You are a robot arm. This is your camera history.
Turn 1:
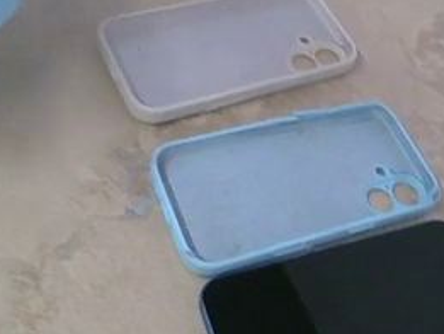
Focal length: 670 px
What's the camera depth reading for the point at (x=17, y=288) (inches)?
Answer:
12 inches
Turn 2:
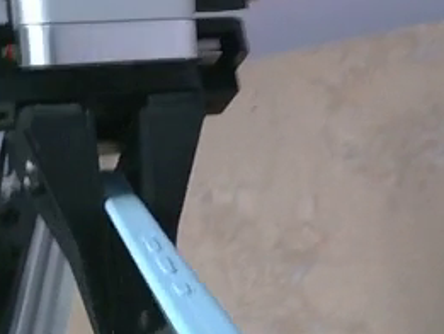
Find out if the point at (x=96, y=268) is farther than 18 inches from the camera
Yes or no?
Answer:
No
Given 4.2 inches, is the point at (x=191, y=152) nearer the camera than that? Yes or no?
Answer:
No
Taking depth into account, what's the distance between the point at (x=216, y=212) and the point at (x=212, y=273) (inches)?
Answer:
3 inches
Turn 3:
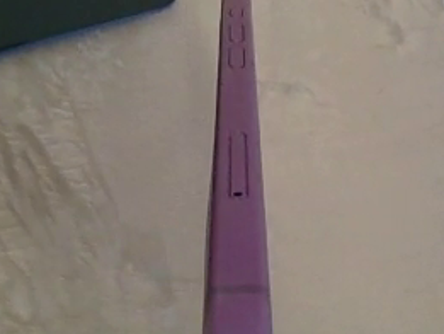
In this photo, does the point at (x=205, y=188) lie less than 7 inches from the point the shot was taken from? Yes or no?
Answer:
No
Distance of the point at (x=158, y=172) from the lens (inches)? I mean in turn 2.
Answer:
9 inches
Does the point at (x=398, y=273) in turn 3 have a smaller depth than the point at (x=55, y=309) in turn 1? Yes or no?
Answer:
No
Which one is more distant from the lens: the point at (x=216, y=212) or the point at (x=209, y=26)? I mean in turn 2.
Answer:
The point at (x=216, y=212)
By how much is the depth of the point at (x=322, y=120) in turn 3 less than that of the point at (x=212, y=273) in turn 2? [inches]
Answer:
7 inches
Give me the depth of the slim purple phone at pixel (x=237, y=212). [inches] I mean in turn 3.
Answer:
4 inches
